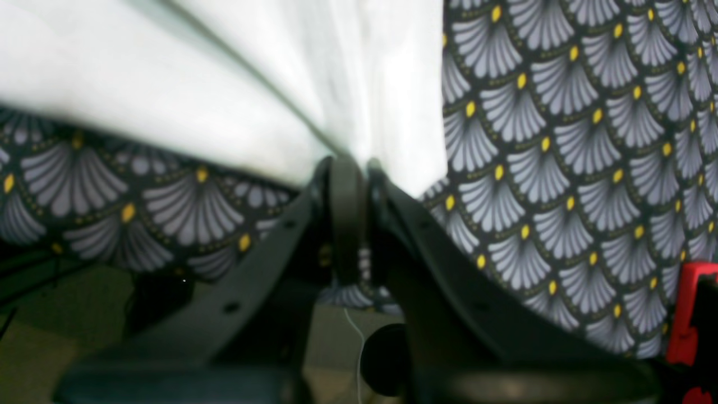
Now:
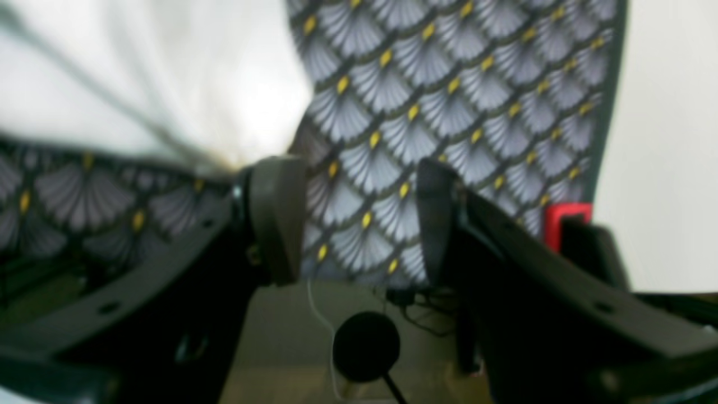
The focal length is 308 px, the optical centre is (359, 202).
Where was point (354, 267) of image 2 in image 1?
hidden
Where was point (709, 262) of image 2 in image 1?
out of view
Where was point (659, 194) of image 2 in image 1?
out of view
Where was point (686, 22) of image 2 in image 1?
out of view
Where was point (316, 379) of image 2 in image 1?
[343, 386]
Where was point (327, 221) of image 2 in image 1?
hidden
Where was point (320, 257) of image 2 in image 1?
hidden
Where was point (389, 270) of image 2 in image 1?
hidden
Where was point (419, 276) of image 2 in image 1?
hidden
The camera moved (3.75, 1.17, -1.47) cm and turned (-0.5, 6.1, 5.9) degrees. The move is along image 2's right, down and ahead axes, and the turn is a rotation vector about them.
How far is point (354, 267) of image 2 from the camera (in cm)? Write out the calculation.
Match in image 1: hidden, so can't triangulate
Depth by eye ≈ 15.5 cm
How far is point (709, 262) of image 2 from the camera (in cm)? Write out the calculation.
Match in image 1: out of view, so can't triangulate
Depth by eye ≈ 25.3 cm
